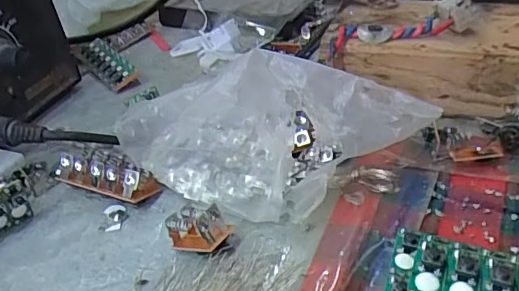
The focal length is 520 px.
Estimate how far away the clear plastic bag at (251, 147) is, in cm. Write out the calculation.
Edge pixels: (115, 132), (441, 110)
Physical size ≈ 15.2 cm
Apparent size = √((441 − 115)² + (132 − 110)²) = 327 px
Distance from the camera = focal length × physical size ÷ apparent size = 520 × 15.2 ÷ 327 = 24.2 cm
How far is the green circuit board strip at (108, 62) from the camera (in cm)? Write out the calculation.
Edge pixels: (83, 45), (127, 85)
Physical size ≈ 4.1 cm
Apparent size = √((127 − 83)² + (85 − 45)²) = 59 px
Distance from the camera = focal length × physical size ÷ apparent size = 520 × 4.1 ÷ 59 = 36.1 cm
